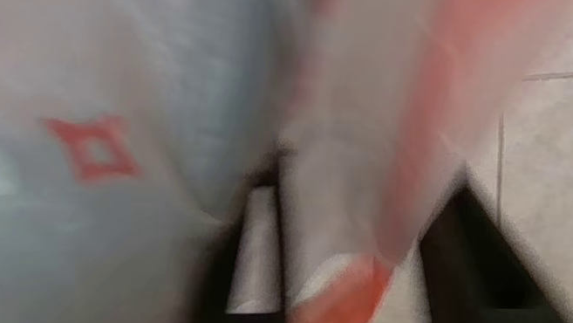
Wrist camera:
(1) Checking: how far is the surface at <525, 164> from my camera right now? A rough figure will do. Spell it out.
Solution: Three hundred eighty-one millimetres
(2) Checking: how far is the surface at <535, 209> from my camera right now? A rough figure will do. Spell it out.
Solution: Three hundred ninety-eight millimetres
(3) Checking: how far is the surface at <540, 90> from my camera right now? A rough figure will do. Spell it out.
Solution: Three hundred fifty-two millimetres
(4) Checking: how far is the surface at <544, 185> from my camera right now? A rough figure will do. Spell it out.
Solution: Three hundred eighty-seven millimetres
(5) Checking: how far is the surface at <562, 185> from my camera right now? A rough figure will do. Spell it out.
Solution: Three hundred eighty-four millimetres
